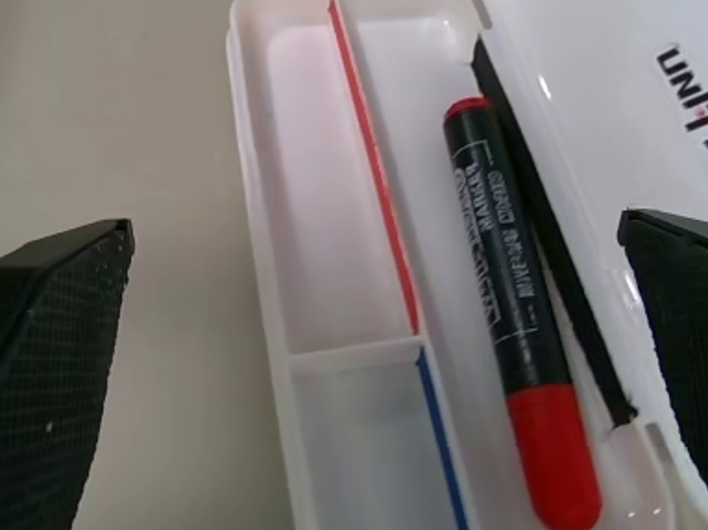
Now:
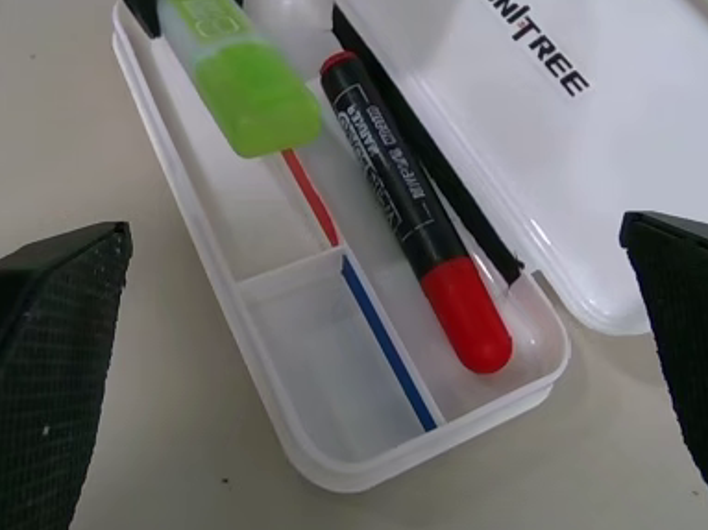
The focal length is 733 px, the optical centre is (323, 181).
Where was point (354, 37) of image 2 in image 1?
[493, 82]
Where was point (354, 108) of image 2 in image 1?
[474, 167]
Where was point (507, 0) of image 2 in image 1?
[688, 79]
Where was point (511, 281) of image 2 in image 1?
[619, 427]
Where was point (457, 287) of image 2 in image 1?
[549, 425]
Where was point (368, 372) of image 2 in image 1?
[420, 496]
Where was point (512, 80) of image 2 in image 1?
[676, 180]
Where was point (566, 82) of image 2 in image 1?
out of view
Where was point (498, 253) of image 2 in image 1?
[610, 389]
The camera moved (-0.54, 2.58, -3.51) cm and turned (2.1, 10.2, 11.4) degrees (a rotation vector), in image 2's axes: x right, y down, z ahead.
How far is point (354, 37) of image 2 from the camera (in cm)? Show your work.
Same point in image 1: (493, 82)
Lens distortion: small
With the camera's turn undone = (493, 82) rotated by (-2.1, -10.2, -11.4) degrees = (340, 93)
Shift in y = 93 - 37 = 56 px
Pixels from centre = 93 - 181 = -88 px
Depth = (focal length × move down - pixels from centre × move ahead) / shift = (733 × 2.58 - (-88) × (-3.51)) / 56 = (1891.14 - 308.88) / 56 = 1582.26 / 56 = 28.3 cm
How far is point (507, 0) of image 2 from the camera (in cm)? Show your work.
Same point in image 1: (688, 79)
Lens distortion: small
With the camera's turn undone = (688, 79) rotated by (-2.1, -10.2, -11.4) degrees = (514, 59)
Shift in y = 59 - 0 = 59 px
Pixels from centre = 59 - 181 = -122 px
Depth = (focal length × move down - pixels from centre × move ahead) / shift = (733 × 2.58 - (-122) × (-3.51)) / 59 = (1891.14 - 428.22) / 59 = 1462.92 / 59 = 24.8 cm
